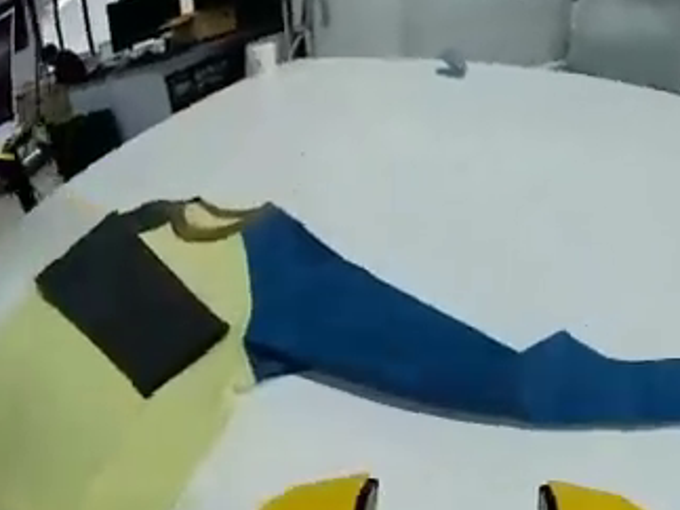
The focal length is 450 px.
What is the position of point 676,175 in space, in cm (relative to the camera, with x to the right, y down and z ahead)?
(42.7, -11.2, 44.9)

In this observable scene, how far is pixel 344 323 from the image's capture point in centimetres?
32.7

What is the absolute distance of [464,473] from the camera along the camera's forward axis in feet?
0.722

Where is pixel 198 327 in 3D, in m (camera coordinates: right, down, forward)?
(-0.117, 0.057, 0.349)

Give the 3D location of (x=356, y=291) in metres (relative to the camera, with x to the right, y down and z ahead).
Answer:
(0.013, 0.029, 0.353)

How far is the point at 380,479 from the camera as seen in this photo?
0.748ft

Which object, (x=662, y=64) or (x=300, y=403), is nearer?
(x=300, y=403)

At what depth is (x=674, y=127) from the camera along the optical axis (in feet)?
1.926

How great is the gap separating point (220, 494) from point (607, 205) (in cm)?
44.8

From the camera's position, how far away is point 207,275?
0.416m

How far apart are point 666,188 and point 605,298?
0.244 m

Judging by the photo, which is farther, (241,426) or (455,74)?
(455,74)

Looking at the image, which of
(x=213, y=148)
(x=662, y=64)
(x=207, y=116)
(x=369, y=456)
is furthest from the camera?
(x=662, y=64)

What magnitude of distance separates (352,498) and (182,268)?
1.257 ft

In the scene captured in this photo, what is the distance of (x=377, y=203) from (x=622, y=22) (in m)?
1.701

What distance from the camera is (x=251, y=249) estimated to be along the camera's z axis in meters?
0.435

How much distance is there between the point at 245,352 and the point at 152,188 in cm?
42.4

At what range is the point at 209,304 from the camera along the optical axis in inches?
14.87

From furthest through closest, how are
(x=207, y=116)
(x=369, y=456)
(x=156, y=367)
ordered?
(x=207, y=116), (x=156, y=367), (x=369, y=456)

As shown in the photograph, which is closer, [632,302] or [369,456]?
[369,456]

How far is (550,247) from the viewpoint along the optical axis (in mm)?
369

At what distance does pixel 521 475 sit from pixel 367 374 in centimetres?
11.9

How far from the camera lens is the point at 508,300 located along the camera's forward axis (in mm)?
325
